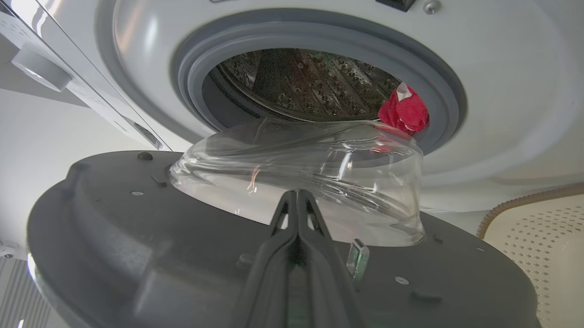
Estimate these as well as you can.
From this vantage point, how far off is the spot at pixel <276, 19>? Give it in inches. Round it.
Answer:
6 inches
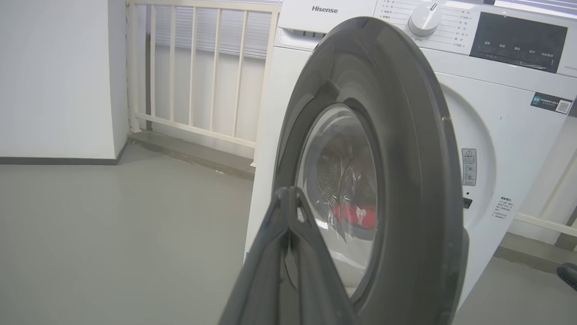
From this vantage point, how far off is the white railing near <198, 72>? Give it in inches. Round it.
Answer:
59 inches
